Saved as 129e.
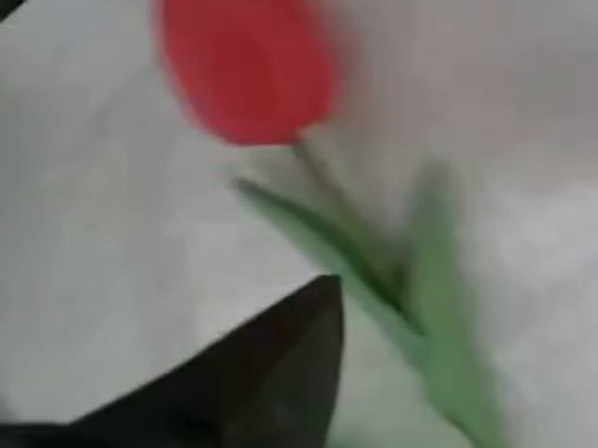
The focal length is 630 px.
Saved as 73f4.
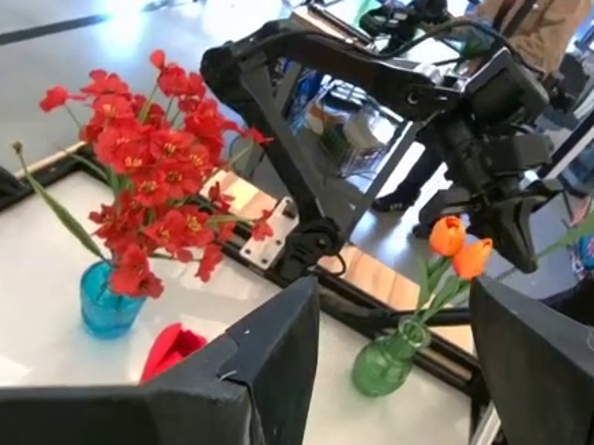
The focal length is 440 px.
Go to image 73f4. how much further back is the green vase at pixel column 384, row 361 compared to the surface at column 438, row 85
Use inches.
The green vase at pixel column 384, row 361 is farther by 4in.
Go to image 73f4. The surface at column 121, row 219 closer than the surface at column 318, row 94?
Yes.
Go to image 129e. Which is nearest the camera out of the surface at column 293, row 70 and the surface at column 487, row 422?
The surface at column 293, row 70, it seems.
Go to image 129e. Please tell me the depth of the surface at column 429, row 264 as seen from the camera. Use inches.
Around 7in.
